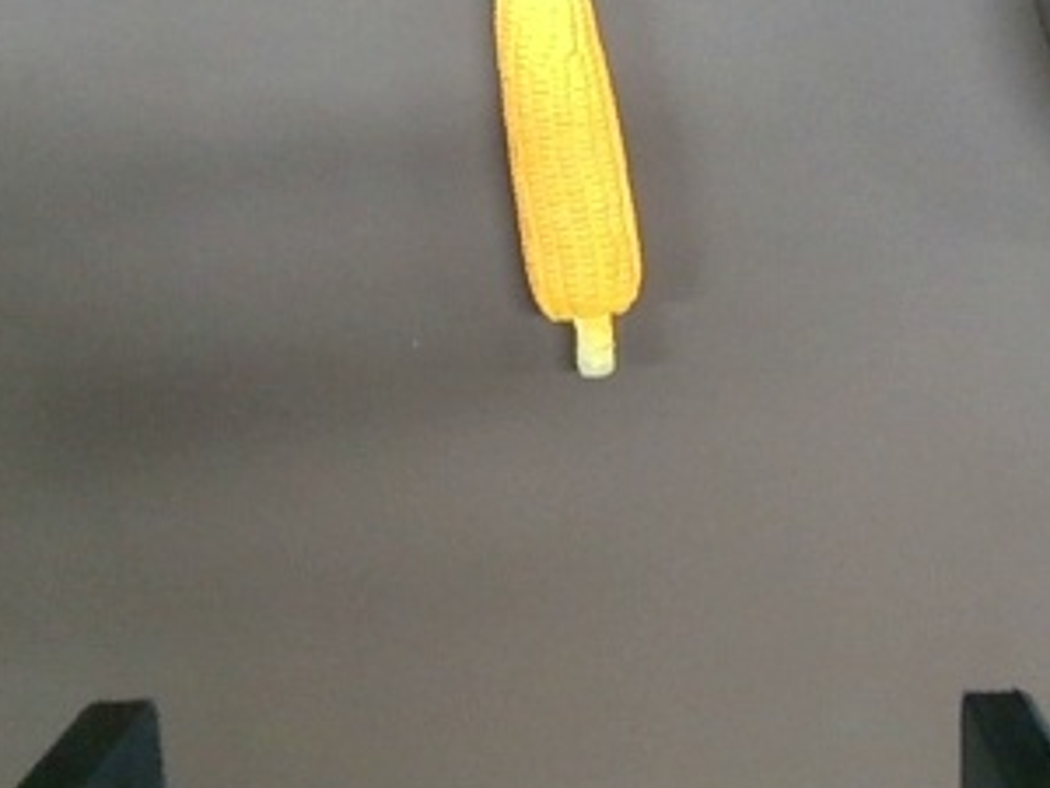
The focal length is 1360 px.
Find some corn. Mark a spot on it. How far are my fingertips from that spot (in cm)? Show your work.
Where the fingertips would meet: at (566, 716), depth ~ 16.4 cm
Corn: at (572, 141), depth ~ 55.7 cm
Ahead = object depth - fingertip depth = 55.7 - 16.4 = 39.3 cm
Right of the fingertips ~ -2.3 cm
Down from the fingertips ~ -9.3 cm
Straight-line distance = sqrt(ahead**2 + right**2 + down**2) = sqrt(39.3**2 + (-2.3)**2 + (-9.3)**2) = 40.5 cm
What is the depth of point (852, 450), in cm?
62.7
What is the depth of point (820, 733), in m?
0.656
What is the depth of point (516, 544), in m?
0.638
